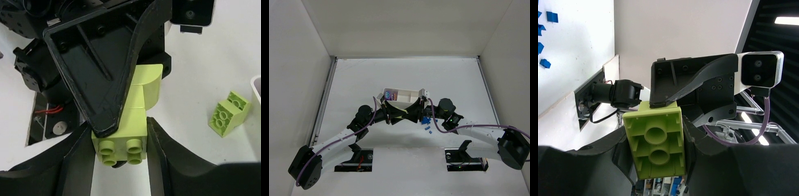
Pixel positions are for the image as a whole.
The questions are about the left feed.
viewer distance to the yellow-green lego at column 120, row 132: 12.6 centimetres
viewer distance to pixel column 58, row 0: 23.1 centimetres
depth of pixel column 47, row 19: 26.0 centimetres
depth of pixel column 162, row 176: 6.9 centimetres
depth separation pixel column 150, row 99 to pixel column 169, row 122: 22.9 centimetres
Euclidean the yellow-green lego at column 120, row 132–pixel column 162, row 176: 5.9 centimetres
